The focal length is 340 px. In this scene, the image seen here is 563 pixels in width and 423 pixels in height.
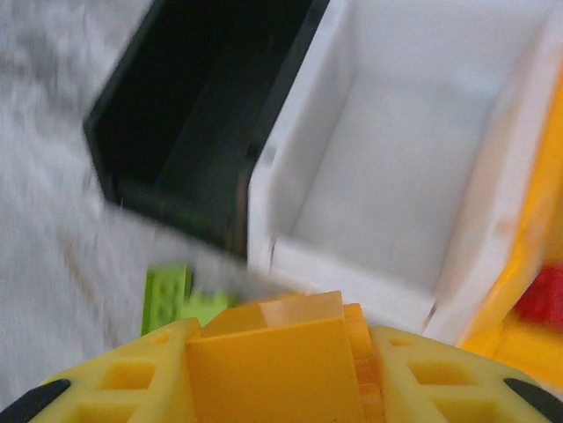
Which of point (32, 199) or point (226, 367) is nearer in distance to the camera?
point (226, 367)

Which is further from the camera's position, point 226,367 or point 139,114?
point 139,114

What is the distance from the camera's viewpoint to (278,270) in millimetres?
202

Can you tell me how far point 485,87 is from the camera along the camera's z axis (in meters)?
0.229

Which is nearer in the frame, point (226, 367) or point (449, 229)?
point (226, 367)

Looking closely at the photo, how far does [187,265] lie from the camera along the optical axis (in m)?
0.244

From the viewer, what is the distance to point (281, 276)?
20.4 centimetres

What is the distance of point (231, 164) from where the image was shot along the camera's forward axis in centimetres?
26.8

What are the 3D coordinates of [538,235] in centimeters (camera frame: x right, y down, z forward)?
(10.4, 1.0, 13.8)

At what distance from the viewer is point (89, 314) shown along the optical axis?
26.3cm

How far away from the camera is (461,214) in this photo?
21.5cm

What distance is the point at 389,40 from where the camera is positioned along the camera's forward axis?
22.1 cm

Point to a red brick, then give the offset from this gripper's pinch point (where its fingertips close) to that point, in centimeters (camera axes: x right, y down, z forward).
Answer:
(541, 295), offset (13.2, 0.8, 8.2)

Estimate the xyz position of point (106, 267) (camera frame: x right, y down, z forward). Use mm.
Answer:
(-139, 44, 271)

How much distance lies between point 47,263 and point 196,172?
5.86 inches

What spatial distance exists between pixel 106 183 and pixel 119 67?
0.076 meters

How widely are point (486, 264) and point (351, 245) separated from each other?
0.096 meters

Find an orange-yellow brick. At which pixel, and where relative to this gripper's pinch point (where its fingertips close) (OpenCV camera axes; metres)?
(264, 352), offset (-0.005, -0.006, -0.022)

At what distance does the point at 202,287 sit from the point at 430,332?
15.3 cm
